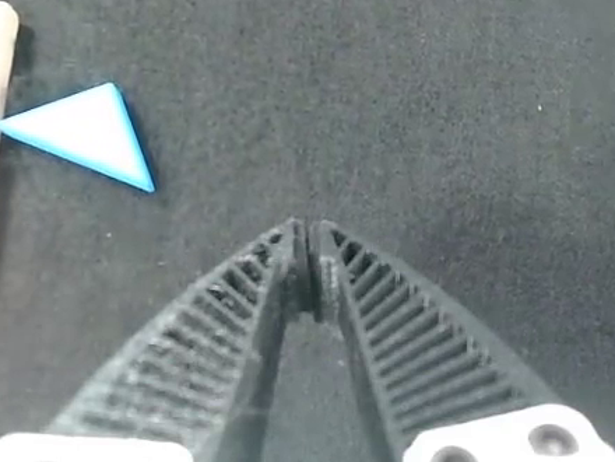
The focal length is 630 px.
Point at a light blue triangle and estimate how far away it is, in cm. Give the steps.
Location: (84, 132)
Endpoints: (74, 162), (105, 82)
Size in the image = √((105 − 74)² + (162 − 82)²) = 86 px
Real size ≈ 2.4 cm
Depth = focal length × real size / size in the image = 630 × 2.4 / 86 = 17.6 cm
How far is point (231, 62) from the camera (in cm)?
19.8
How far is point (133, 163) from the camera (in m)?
0.178
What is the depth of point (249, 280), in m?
0.113
